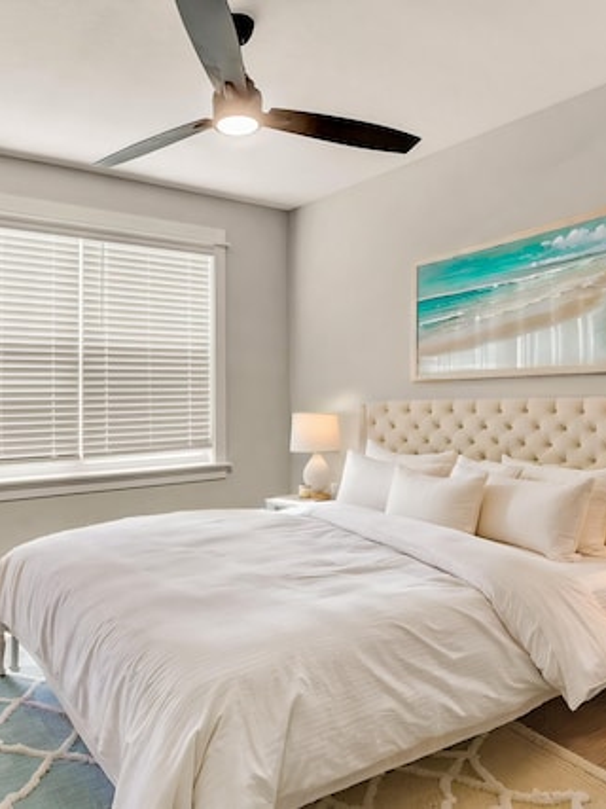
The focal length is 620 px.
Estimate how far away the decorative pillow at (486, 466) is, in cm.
332.0
